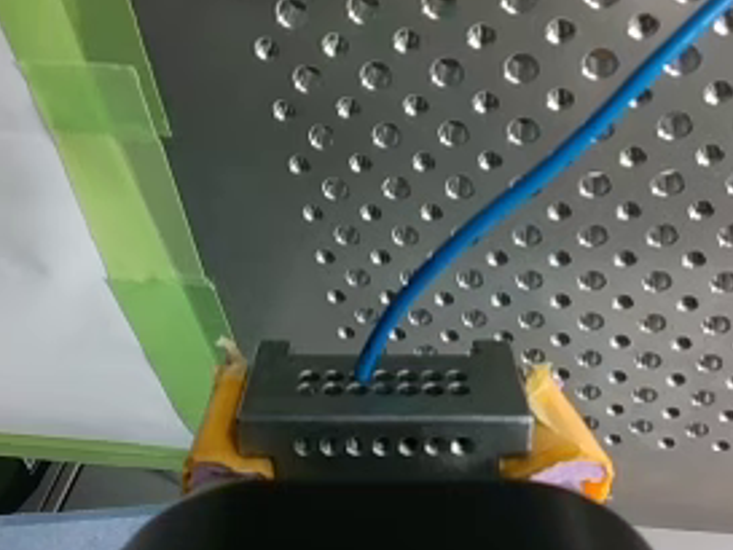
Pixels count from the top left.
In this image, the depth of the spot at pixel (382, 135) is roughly 25 centimetres.
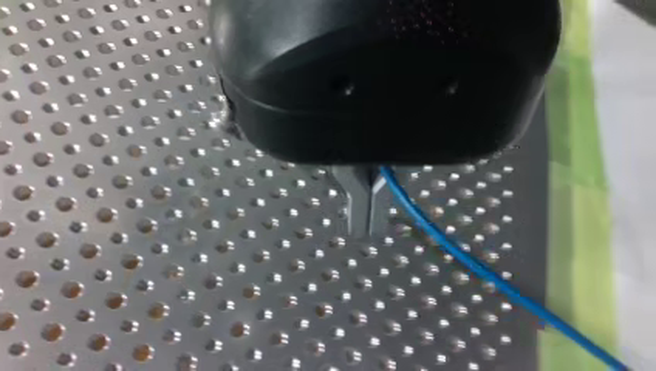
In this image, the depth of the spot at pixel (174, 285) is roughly 24 centimetres.
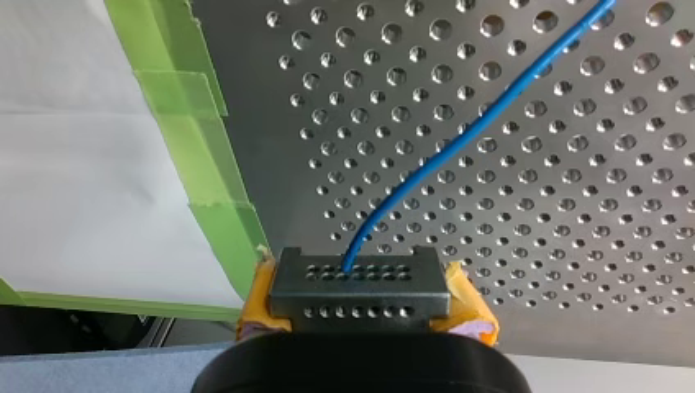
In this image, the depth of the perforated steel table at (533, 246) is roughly 29 centimetres.
